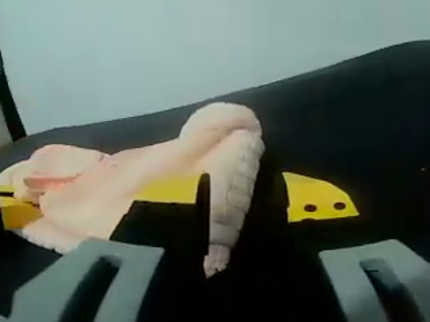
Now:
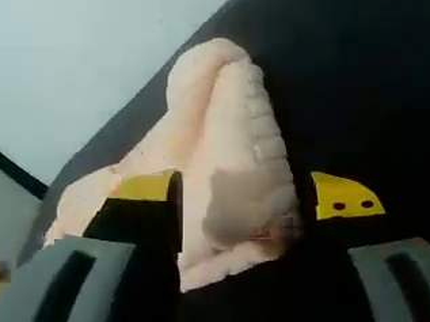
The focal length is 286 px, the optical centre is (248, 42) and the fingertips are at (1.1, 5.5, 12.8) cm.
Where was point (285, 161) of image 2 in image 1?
[243, 215]
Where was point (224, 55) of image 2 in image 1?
[244, 121]
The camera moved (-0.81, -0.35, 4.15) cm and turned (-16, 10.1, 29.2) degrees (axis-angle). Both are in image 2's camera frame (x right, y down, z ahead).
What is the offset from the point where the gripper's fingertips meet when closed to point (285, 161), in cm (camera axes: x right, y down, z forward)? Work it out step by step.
Same point in image 1: (243, 215)
Lens distortion: too large to triangulate
Estimated depth ≈ 13.0 cm
Right of the camera ≈ 1.8 cm
Down from the camera ≈ 5.8 cm
From the fingertips = (right, down, depth) - fingertips = (1.8, 5.8, 13.0) - (1.1, 5.5, 12.8) = (0.7, 0.3, 0.2) cm
Between the fingers? yes
